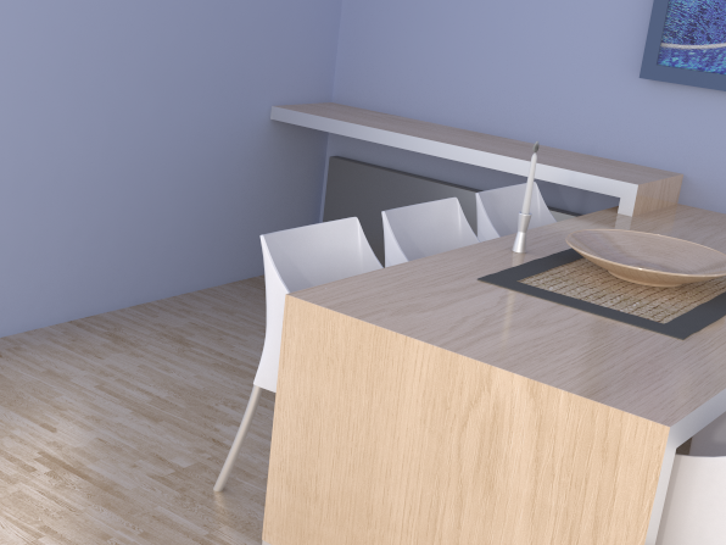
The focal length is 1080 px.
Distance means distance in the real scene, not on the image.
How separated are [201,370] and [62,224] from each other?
2.72 feet

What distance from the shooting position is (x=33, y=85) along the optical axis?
3.98 metres

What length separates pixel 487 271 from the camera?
3.14 meters

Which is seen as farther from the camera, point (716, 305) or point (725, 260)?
point (725, 260)

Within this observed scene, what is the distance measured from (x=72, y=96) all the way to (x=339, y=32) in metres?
1.66

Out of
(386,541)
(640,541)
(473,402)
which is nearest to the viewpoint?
(640,541)

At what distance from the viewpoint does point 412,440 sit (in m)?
2.54

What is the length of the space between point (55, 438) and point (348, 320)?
1283mm

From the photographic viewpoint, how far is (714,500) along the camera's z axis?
2.29 metres

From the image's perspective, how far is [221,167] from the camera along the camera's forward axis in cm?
491

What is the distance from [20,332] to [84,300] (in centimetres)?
33

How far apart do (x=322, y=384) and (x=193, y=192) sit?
2.31 meters

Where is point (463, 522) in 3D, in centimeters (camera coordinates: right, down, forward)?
(23, 58, 249)

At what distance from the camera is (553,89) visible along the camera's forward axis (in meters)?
4.74

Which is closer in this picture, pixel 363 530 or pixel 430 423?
pixel 430 423

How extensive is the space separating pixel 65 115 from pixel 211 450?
5.00ft

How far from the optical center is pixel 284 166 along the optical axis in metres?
5.28

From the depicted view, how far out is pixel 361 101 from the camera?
17.5 feet

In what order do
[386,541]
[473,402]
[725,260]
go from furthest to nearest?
[725,260], [386,541], [473,402]

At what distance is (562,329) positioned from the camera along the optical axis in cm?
268

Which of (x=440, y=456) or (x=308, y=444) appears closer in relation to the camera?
(x=440, y=456)

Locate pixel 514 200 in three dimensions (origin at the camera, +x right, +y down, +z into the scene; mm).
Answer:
(576, -273, 4154)

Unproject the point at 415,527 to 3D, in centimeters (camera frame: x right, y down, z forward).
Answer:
(13, 61, 257)
